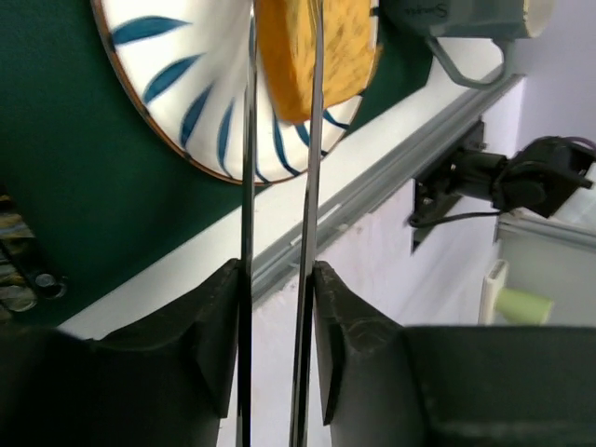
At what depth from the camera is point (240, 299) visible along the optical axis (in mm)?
140

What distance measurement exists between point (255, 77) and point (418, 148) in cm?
27.8

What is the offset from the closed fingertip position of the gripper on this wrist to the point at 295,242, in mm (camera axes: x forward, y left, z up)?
(175, -10, 3)

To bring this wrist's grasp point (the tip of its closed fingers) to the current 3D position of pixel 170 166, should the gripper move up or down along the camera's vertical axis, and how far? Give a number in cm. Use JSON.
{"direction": "up", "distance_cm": 5.1}

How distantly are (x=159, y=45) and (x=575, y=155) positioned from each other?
0.45 metres

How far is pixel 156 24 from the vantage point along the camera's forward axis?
0.560ft

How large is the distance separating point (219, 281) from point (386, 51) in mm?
271

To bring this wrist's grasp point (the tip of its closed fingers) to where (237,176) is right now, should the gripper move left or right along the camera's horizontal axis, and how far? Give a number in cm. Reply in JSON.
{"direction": "left", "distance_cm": 2.8}

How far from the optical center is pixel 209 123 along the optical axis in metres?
0.21

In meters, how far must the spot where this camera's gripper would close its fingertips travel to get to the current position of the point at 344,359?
0.08

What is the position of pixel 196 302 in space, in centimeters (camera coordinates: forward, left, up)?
(9.8, 2.5, -2.0)

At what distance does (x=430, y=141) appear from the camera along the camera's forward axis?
45.1 cm

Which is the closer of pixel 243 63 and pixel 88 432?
pixel 88 432

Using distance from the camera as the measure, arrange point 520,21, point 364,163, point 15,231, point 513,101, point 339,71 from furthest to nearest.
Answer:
point 513,101
point 364,163
point 520,21
point 339,71
point 15,231

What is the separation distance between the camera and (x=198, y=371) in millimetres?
84

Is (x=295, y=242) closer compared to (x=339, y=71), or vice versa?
(x=339, y=71)

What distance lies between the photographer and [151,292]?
8.97 inches

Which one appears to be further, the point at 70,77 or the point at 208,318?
the point at 70,77

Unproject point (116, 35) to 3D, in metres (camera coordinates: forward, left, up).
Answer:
(0.158, 0.076, 0.083)

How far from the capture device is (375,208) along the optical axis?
0.39m

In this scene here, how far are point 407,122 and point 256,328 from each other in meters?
0.27

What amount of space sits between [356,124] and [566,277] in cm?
73.0

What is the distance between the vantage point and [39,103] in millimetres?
152

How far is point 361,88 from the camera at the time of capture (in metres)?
0.22

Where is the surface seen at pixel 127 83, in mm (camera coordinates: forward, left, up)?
(161, 73, 64)

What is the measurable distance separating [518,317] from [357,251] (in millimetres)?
680

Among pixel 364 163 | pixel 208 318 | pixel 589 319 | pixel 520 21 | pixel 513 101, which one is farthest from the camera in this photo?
pixel 589 319
